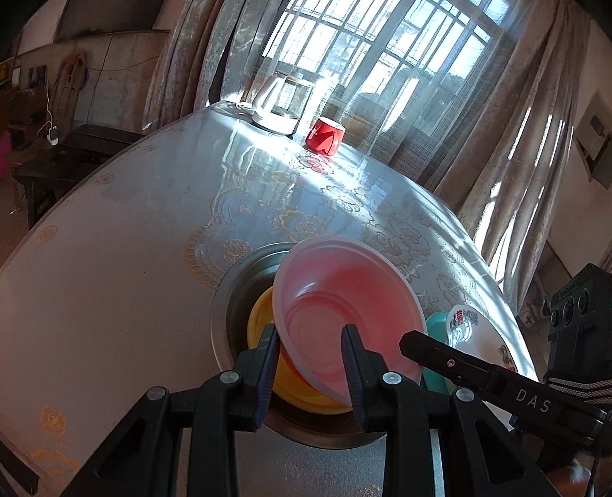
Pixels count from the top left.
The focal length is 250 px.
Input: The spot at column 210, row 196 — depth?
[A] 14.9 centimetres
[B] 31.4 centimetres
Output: B
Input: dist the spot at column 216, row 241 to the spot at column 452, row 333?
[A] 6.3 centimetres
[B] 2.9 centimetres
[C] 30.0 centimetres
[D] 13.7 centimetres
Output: C
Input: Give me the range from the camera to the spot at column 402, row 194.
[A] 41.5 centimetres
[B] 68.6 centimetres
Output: B
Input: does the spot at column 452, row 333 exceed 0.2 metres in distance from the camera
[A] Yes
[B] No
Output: A
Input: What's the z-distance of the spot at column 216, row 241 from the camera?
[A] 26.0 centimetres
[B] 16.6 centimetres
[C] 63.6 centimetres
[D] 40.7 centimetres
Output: A
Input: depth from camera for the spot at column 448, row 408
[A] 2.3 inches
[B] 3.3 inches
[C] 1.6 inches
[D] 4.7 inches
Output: A
